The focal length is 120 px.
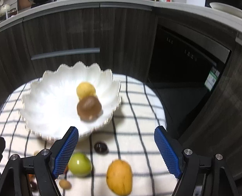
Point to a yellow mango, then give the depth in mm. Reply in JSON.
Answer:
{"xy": [119, 176], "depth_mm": 180}

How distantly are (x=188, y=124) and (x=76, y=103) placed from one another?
51.1 cm

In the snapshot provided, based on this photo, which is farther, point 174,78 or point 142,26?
point 142,26

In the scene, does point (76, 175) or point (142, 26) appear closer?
point (76, 175)

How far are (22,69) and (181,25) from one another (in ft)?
4.029

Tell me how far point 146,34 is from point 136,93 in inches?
24.09

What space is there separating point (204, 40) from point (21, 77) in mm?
1350

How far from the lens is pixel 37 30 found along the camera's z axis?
604mm

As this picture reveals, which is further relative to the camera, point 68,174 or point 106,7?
point 106,7

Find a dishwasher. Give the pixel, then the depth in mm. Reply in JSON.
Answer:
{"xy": [188, 63], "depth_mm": 480}

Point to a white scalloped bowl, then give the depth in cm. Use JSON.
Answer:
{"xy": [48, 105], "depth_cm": 32.2}

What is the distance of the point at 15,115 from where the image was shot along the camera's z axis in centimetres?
28.1

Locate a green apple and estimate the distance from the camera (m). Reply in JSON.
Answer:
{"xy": [80, 164], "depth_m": 0.184}

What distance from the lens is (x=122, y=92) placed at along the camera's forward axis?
1.304ft

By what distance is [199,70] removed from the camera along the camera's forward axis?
0.415 metres

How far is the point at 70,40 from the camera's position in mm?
731

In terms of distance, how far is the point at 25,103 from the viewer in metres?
0.256

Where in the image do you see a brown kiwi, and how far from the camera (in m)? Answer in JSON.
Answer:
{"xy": [88, 108], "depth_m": 0.276}

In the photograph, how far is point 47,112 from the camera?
0.302 m

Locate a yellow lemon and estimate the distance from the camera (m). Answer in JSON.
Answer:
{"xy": [86, 90], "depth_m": 0.313}

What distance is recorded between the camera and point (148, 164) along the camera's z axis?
230 millimetres

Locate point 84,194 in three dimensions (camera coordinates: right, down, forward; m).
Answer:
(-0.069, 0.193, 0.169)

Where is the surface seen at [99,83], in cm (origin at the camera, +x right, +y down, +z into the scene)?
(-6.9, -4.7, 37.6)
